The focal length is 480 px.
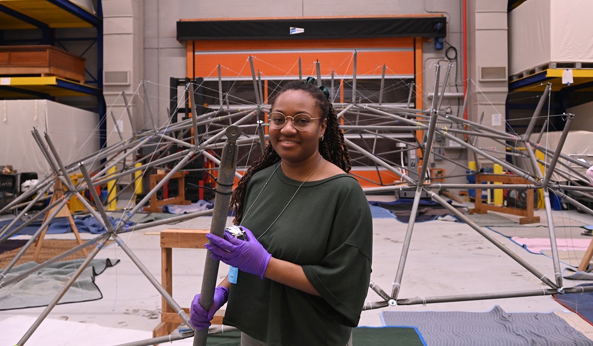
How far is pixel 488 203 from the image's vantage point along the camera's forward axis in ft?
30.9

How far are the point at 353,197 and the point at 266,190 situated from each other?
1.07ft

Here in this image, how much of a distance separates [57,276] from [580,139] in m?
8.61

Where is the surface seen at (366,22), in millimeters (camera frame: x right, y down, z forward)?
(1723, -3684, 11733)

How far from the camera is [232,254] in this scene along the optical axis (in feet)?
4.53

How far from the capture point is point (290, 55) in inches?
475

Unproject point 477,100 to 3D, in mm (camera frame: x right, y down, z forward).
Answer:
(4203, -1687, 11130)

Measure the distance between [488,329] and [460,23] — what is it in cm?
1007

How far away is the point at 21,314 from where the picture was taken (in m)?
4.06

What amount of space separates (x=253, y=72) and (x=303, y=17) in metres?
7.21

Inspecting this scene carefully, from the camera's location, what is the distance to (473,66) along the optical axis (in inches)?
452

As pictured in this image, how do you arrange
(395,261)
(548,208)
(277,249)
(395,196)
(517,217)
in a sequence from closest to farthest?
1. (277,249)
2. (548,208)
3. (395,261)
4. (517,217)
5. (395,196)

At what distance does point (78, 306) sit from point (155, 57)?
9270 mm

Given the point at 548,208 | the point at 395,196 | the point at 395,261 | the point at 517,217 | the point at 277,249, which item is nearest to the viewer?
the point at 277,249

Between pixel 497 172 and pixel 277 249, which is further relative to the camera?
pixel 497 172

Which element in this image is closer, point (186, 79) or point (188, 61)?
point (186, 79)

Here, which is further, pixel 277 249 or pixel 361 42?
pixel 361 42

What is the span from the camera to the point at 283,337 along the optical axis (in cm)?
148

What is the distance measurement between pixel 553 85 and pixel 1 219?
38.4 feet

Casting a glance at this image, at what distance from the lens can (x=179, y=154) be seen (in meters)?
4.48

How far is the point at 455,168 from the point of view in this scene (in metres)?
11.7

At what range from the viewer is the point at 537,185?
13.4 ft

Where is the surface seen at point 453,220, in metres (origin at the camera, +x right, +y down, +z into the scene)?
(2.72, 0.83, 8.32)
